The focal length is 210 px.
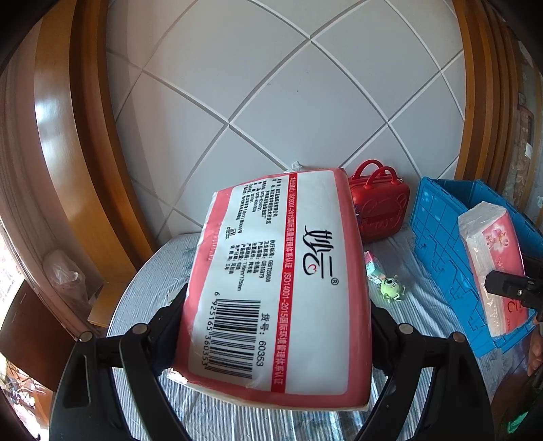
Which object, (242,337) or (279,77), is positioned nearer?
(242,337)

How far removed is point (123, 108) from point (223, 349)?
88.4 centimetres

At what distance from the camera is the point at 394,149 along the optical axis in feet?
2.289

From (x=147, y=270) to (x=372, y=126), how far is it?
40.31 inches

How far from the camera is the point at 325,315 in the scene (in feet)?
0.230

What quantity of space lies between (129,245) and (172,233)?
0.216 meters

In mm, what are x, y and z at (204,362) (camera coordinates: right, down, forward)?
(-27, 53, 69)

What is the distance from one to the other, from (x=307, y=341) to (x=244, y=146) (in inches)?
28.25

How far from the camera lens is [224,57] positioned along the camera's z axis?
1.626ft

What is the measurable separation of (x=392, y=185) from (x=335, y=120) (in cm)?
30.4

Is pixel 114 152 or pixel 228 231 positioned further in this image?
pixel 114 152

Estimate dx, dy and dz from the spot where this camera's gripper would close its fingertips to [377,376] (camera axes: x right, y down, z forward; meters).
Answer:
(0.252, 0.312, 0.227)

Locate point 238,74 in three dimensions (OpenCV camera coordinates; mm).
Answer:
(-108, -510, 538)

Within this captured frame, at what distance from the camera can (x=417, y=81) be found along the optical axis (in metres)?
0.512

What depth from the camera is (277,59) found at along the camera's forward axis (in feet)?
1.676

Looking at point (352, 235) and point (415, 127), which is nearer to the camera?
point (352, 235)

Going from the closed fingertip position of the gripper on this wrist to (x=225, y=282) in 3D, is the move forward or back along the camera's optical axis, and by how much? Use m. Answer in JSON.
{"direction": "back", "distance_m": 0.042}

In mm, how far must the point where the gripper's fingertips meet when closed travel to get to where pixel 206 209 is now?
763

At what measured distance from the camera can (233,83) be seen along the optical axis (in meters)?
0.556

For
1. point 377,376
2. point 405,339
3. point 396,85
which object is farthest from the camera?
point 396,85

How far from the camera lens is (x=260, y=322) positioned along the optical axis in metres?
0.074

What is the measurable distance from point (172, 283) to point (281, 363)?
697 millimetres

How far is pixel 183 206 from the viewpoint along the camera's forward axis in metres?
0.820

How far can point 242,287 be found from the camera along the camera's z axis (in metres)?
0.085

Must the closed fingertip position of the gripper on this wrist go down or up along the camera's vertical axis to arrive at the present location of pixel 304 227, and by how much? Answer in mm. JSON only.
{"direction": "up", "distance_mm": 36}

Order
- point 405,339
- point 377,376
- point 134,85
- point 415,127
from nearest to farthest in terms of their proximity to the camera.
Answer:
point 405,339
point 377,376
point 134,85
point 415,127

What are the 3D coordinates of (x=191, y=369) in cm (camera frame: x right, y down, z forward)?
(-3.3, 5.8, 6.8)
